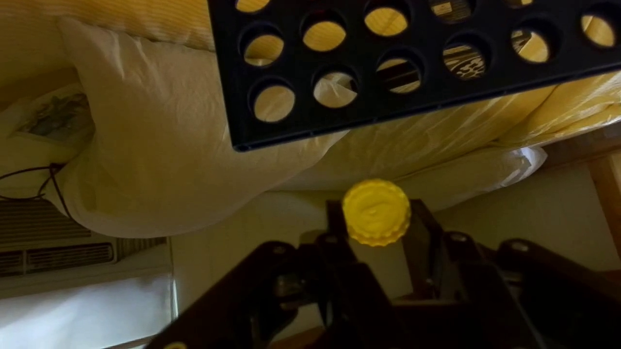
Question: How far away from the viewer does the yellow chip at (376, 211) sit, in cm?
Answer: Around 15.5 centimetres.

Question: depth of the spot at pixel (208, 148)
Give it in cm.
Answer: Around 49.1 centimetres.

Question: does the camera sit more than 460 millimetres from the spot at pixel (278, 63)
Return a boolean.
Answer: False

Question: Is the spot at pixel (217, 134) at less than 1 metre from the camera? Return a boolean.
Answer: True

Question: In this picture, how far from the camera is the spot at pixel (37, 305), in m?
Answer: Around 0.993 metres.

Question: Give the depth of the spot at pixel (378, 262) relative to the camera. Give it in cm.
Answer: Around 207.2 centimetres.

